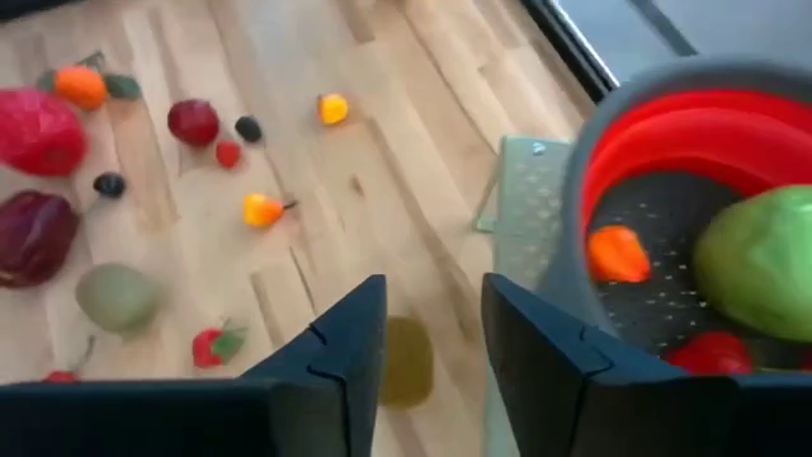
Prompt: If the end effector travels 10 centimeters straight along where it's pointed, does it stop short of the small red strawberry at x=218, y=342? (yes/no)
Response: Yes

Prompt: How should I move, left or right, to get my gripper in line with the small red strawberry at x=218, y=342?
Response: left

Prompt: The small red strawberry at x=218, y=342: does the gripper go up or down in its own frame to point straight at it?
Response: Down

